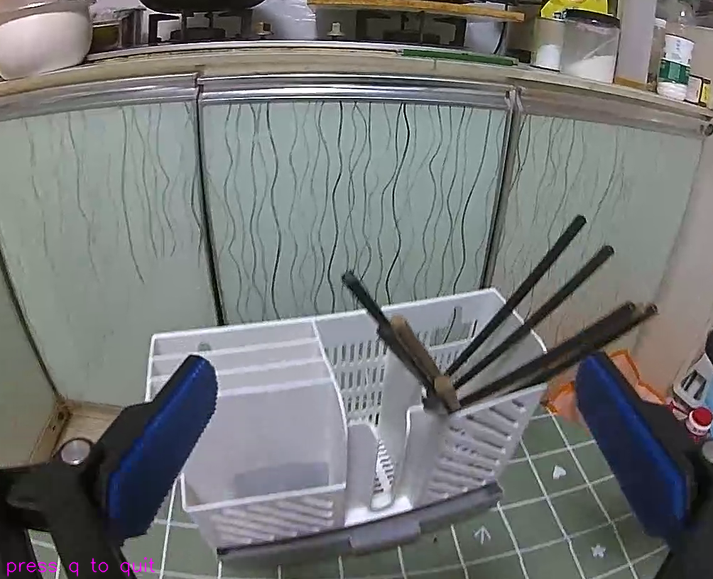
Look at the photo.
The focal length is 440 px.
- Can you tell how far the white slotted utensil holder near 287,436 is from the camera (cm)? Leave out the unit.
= 24.0
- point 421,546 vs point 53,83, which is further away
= point 53,83
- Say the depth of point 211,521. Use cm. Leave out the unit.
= 24.5
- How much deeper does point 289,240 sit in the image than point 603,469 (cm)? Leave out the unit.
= 29.2
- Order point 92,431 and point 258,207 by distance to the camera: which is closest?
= point 258,207
